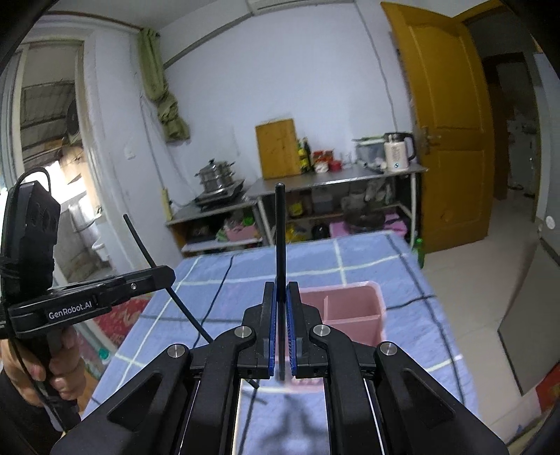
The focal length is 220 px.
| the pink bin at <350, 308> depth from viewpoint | 29 centimetres |
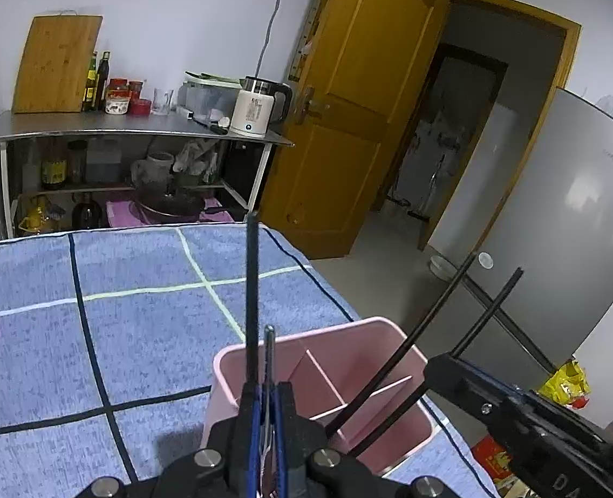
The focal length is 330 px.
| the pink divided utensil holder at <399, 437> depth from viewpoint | 23 centimetres |
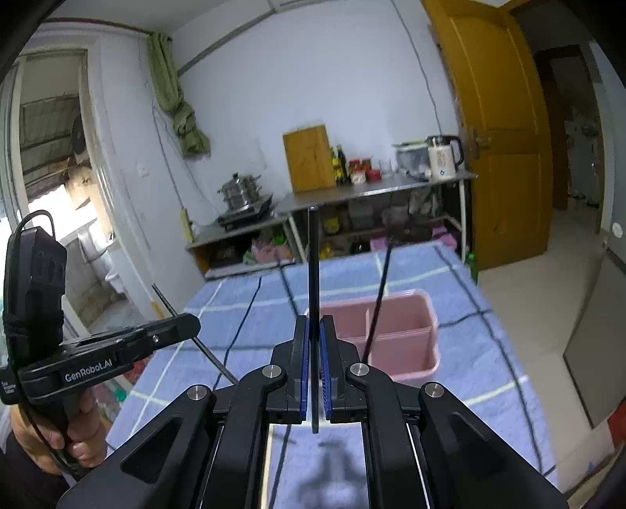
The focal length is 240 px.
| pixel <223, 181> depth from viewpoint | 172 centimetres |
